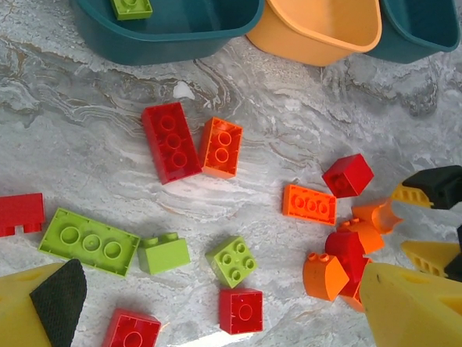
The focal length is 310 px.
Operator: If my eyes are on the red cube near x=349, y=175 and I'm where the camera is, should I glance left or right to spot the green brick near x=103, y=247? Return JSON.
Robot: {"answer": "left"}
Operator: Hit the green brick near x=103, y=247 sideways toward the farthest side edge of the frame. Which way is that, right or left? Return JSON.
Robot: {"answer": "right"}
